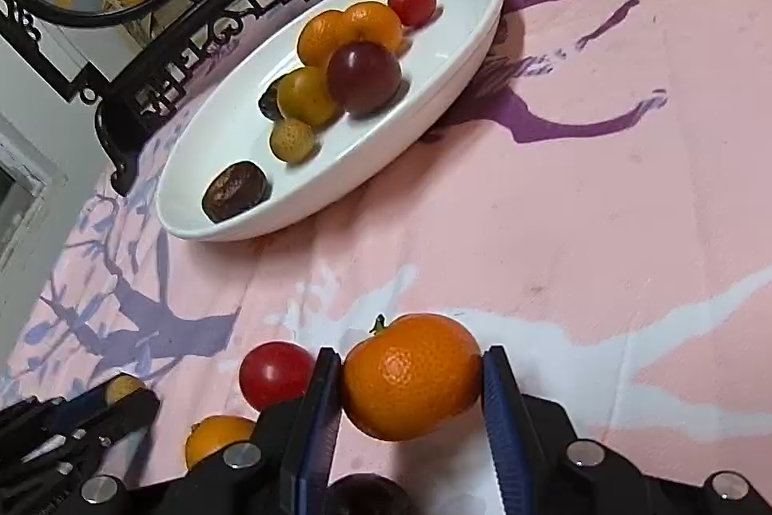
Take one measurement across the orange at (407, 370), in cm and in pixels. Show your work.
Actual size: about 2.8 cm
Opposite edges: (385, 326), (436, 428)
Size in pixels = sqrt((436 - 385)^2 + (428 - 326)^2) = 114 px
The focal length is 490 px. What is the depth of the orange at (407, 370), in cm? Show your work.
Distance = focal length * actual size / size in pixels = 490 * 2.8 / 114 = 12.0 cm
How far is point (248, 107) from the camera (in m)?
0.365
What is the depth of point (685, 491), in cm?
6.7
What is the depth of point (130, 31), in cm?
130.7
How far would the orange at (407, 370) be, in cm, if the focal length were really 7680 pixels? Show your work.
Distance = focal length * actual size / size in pixels = 7680 * 2.8 / 114 = 188.6 cm
